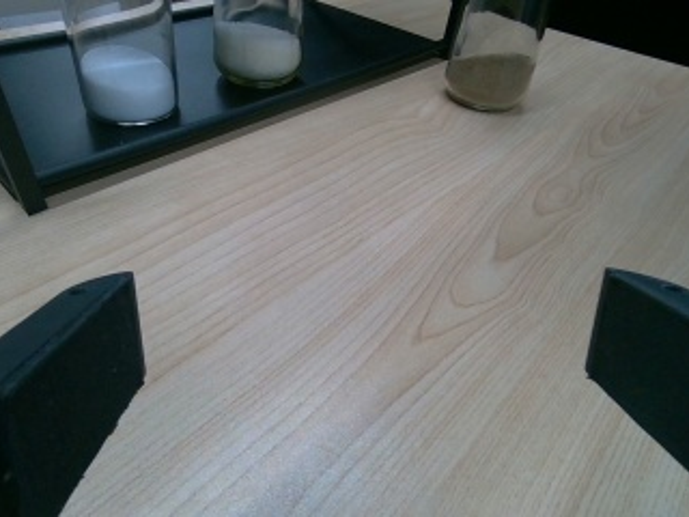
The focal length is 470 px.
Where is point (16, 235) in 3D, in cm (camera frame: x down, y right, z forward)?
(-1.1, -16.4, 22.2)

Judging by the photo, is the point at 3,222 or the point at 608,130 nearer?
the point at 3,222

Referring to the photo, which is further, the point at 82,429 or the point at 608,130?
the point at 608,130

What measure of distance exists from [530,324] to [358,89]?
11.13 inches

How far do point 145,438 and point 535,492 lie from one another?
0.133m

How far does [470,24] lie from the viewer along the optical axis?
1.179 feet

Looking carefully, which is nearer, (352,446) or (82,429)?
(82,429)

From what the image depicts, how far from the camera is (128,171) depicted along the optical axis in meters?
0.280

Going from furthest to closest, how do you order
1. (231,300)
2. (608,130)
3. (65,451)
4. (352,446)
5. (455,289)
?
(608,130) > (455,289) > (231,300) > (352,446) > (65,451)

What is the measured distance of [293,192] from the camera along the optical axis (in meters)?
0.287

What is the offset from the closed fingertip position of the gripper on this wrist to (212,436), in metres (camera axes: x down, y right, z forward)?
(0.054, -0.048, 0.045)

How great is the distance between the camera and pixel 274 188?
288 millimetres

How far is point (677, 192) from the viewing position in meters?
0.349

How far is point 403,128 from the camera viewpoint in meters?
0.383

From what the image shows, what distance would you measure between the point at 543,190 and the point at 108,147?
28.6cm

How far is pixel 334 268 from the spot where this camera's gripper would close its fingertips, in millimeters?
124

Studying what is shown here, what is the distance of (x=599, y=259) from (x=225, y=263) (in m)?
0.208

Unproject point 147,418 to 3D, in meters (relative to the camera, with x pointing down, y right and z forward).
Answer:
(0.057, -0.069, 0.160)

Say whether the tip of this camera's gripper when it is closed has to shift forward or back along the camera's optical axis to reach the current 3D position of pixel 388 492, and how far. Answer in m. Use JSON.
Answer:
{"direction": "forward", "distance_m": 0.040}

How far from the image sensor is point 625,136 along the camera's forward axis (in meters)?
0.416

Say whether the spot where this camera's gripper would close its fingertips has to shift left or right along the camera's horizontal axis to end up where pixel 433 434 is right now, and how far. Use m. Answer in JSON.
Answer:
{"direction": "right", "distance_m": 0.030}

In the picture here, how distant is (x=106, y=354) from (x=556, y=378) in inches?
7.21

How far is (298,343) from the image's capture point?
196 millimetres

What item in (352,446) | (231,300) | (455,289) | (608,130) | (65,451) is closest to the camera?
(65,451)

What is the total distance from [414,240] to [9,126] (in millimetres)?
208

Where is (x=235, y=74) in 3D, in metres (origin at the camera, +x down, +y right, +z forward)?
(-0.142, -0.084, 0.354)

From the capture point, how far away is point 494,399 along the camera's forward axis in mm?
189
